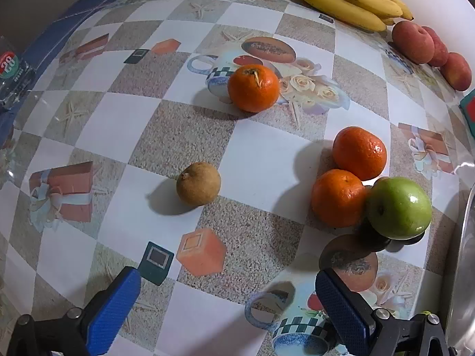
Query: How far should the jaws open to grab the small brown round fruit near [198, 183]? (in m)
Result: 0.026 metres
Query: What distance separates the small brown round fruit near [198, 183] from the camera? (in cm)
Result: 11.5 centimetres
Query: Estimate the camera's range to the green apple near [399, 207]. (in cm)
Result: 7.9 centimetres
